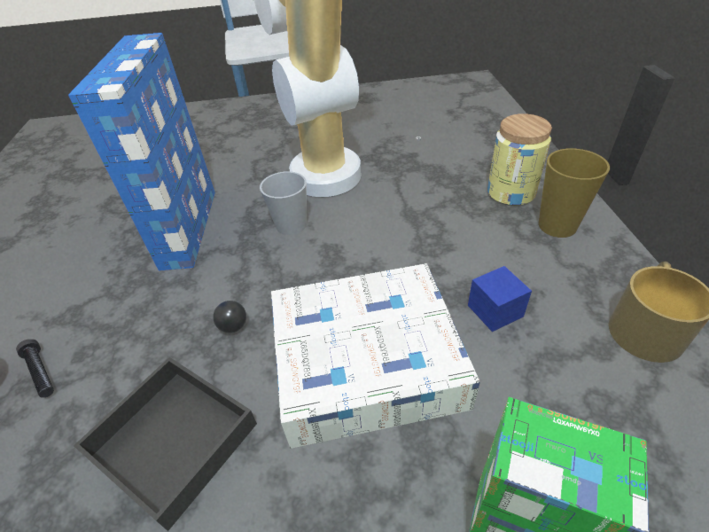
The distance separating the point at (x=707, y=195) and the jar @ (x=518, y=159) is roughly 153.0 cm.
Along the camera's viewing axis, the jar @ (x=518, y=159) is 69.4 cm out.
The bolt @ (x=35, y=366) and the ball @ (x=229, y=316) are 24.4 cm apart.
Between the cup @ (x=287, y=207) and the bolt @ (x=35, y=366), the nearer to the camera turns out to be the bolt.
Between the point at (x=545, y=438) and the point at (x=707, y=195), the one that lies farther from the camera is the point at (x=707, y=195).
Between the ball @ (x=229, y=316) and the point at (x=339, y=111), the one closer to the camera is the ball @ (x=229, y=316).
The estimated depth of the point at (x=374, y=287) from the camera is 56.3 cm.
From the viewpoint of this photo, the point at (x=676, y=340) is 49.9 cm away.
